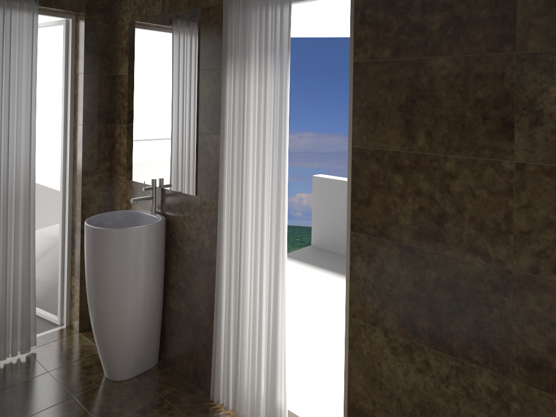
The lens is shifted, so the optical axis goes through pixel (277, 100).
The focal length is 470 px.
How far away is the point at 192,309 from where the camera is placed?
269cm

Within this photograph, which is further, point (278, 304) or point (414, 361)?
point (278, 304)

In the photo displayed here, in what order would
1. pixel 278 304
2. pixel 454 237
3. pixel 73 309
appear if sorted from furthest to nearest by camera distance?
1. pixel 73 309
2. pixel 278 304
3. pixel 454 237

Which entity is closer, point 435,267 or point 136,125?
point 435,267

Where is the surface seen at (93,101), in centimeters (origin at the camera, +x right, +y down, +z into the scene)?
(-129, 0, 329)

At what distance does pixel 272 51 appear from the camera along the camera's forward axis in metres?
2.26

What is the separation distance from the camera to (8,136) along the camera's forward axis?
9.35 feet

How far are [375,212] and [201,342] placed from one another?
1432mm

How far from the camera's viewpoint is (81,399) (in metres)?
2.51

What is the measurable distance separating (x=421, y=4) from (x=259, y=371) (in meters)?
1.85

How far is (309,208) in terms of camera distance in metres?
16.6

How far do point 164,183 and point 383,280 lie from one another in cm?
153

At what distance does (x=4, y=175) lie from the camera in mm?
2838

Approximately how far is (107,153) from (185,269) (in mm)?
1104

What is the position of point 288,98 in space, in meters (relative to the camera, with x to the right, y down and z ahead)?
(0.05, -0.01, 2.19)

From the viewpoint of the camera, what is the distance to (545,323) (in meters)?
1.47

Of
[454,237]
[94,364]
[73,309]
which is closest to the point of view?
[454,237]

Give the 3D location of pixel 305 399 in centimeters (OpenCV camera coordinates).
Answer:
(15, 165, 259)

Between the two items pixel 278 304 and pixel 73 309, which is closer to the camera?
pixel 278 304

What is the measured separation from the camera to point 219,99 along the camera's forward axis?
256 cm

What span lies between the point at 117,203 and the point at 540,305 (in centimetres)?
267

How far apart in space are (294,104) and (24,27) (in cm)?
1400

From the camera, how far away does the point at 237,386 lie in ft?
7.70
